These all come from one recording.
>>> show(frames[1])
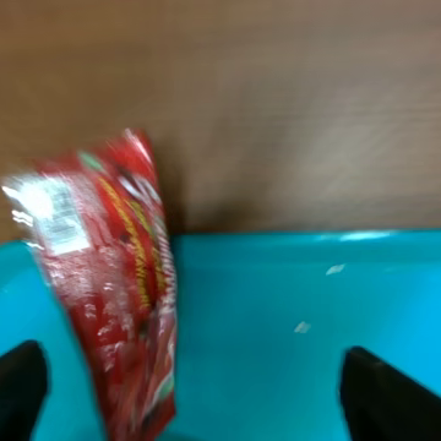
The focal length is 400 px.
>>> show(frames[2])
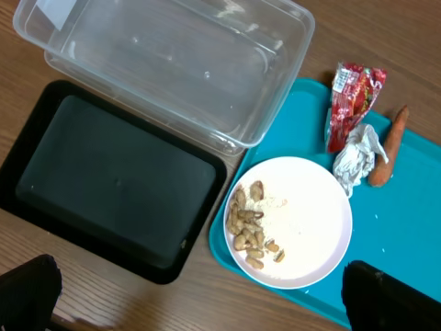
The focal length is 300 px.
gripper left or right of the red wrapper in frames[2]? left
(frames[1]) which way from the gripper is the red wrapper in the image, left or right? left
